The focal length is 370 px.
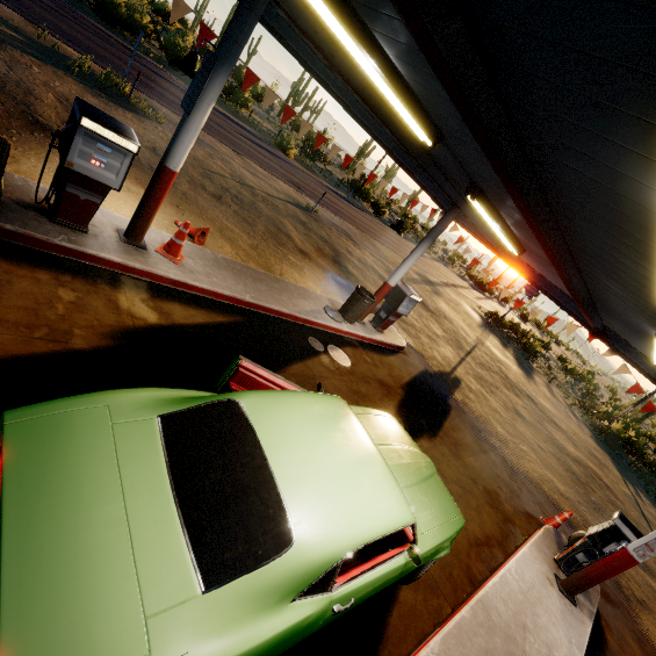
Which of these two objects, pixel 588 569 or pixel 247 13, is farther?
pixel 588 569

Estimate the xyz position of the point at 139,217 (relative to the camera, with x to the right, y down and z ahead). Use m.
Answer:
(-2.91, -1.69, 5.85)

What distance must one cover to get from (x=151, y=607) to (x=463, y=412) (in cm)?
1094

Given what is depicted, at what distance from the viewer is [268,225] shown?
40.0 ft

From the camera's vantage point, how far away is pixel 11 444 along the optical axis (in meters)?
2.19

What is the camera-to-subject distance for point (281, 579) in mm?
2206

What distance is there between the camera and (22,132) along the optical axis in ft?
22.0

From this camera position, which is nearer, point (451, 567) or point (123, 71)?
point (451, 567)

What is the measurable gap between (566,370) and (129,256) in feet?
175

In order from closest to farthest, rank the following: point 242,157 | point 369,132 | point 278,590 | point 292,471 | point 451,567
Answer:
point 278,590 → point 292,471 → point 451,567 → point 369,132 → point 242,157

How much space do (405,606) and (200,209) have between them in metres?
9.18

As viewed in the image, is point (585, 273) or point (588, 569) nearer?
point (585, 273)

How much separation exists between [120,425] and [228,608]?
1.36 metres

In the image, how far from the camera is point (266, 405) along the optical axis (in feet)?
10.1

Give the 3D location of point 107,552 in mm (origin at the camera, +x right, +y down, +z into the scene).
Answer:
(-1192, 1216, 1960)

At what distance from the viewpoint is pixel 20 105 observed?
7.35 meters

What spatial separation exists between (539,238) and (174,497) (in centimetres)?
520

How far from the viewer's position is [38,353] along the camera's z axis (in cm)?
376

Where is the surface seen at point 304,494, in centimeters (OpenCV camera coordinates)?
(-16, 119, 259)

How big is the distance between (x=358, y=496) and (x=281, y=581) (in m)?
0.89

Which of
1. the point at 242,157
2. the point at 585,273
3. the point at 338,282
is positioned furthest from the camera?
the point at 242,157

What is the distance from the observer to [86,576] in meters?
1.85

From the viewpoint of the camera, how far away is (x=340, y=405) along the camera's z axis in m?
3.86
